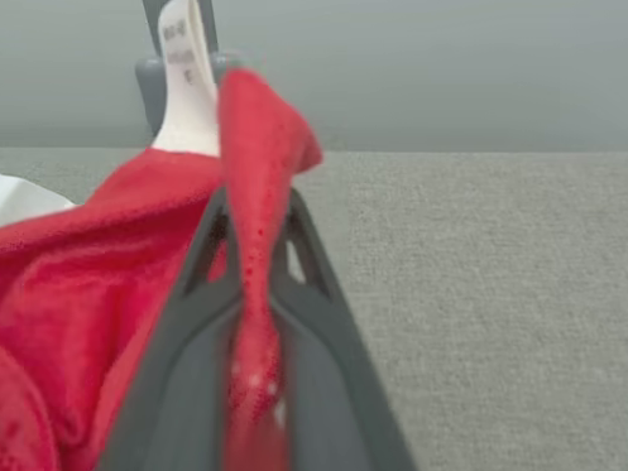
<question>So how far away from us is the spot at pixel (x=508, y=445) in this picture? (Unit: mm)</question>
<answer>~237 mm</answer>
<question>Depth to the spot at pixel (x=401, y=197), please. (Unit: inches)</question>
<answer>~12.8 in</answer>
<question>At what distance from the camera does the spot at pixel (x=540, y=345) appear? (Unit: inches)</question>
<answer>~10.4 in</answer>
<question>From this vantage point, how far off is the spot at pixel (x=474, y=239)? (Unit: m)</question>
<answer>~0.303 m</answer>
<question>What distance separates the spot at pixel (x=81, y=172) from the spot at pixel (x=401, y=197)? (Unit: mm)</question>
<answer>~185 mm</answer>
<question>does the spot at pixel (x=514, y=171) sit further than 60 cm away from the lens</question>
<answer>no</answer>
